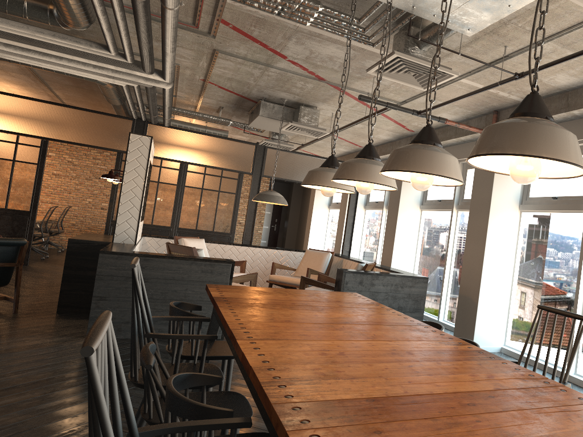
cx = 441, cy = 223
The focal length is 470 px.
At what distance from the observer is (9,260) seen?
4.96m

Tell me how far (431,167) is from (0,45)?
5611 mm

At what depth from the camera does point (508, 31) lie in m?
3.90

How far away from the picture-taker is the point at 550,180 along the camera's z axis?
5.89 meters

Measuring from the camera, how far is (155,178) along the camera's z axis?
912 centimetres

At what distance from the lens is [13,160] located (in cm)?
805

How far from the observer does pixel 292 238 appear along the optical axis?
1568 centimetres

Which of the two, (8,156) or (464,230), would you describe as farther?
(8,156)

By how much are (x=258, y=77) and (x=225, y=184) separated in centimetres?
436

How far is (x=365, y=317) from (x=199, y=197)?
802 centimetres

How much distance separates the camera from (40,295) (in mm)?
5971

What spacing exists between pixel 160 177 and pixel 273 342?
28.5ft

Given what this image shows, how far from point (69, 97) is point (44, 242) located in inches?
147

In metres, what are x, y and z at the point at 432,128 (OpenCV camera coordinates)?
(-0.04, -0.40, 2.00)

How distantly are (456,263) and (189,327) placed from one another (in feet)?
15.7

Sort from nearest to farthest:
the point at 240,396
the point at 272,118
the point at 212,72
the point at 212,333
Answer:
the point at 240,396 → the point at 212,333 → the point at 212,72 → the point at 272,118

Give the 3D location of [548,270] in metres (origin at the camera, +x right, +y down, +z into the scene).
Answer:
(1.28, 0.57, 5.68)

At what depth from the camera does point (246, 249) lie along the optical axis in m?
8.30

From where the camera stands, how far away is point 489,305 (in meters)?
5.97

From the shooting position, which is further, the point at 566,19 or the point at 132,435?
the point at 566,19

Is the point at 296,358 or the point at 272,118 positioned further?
the point at 272,118

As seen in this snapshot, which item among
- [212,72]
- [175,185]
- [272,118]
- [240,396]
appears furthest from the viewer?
[175,185]

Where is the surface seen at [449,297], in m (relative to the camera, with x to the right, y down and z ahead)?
(0.13, 1.17, 7.48)
